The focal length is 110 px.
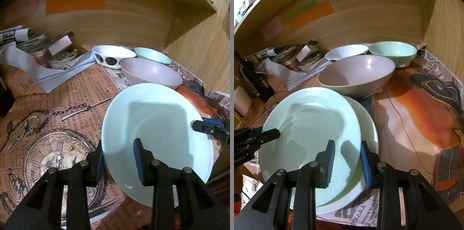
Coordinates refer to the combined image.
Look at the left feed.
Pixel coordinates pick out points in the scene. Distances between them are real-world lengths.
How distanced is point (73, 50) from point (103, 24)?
15.0 centimetres

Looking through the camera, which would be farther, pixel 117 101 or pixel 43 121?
pixel 43 121

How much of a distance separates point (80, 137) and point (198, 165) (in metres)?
0.19

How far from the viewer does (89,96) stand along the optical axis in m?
0.22

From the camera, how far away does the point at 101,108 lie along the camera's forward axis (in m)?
0.20

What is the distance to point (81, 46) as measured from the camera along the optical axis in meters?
0.33

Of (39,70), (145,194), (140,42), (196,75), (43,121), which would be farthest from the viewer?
(140,42)

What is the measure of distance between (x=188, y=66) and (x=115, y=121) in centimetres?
41.7

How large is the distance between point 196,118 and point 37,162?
27.8cm

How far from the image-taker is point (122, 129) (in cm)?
12.6

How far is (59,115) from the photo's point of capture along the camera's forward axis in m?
0.18

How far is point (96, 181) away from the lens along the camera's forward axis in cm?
6.5

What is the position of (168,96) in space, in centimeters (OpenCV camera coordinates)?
(9.1, -3.2, 16.7)

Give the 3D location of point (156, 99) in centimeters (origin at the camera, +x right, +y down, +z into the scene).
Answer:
(6.5, -2.4, 16.2)

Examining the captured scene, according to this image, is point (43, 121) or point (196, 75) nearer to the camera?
point (43, 121)

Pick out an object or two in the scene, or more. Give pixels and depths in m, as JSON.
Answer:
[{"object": "pale green plate", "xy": [156, 130], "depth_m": 0.144}, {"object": "green bowl", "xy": [152, 54], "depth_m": 0.381}, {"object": "small filled dish", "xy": [62, 58], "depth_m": 0.262}, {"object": "mauve bowl", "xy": [152, 74], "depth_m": 0.286}]

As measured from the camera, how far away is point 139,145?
104mm

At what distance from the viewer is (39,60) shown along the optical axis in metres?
0.22
